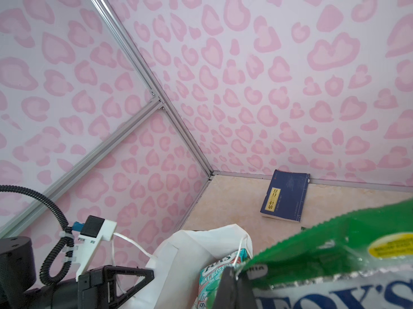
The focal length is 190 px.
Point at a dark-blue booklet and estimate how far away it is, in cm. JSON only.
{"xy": [286, 197], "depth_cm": 64.8}
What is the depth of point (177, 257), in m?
0.391
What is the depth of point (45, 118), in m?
0.513
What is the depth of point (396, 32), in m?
0.350
